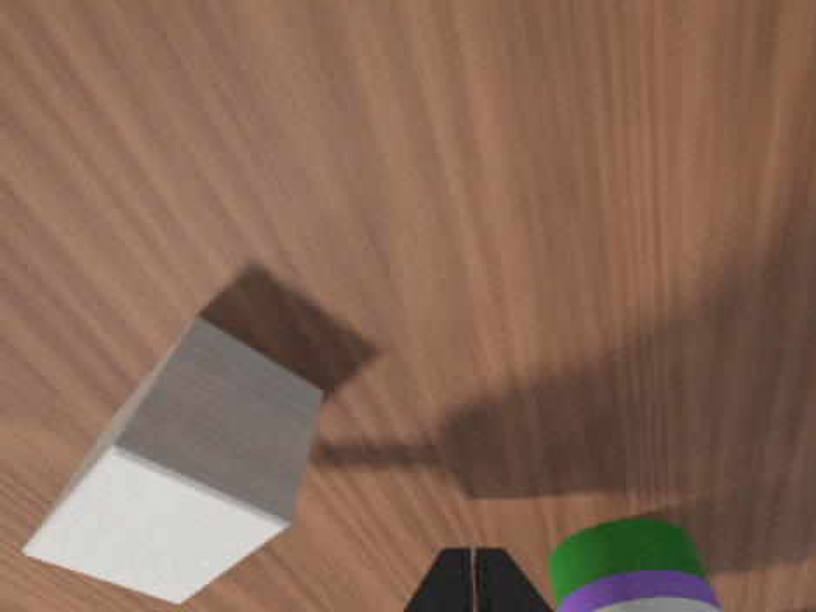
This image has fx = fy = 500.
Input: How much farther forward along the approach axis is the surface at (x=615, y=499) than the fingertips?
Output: about 1.6 cm
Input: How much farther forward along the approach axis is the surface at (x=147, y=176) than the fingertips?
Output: about 1.3 cm
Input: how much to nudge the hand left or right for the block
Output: left by 4.7 cm
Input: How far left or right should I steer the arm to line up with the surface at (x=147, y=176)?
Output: left by 5.5 cm
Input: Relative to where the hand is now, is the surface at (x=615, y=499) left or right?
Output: right
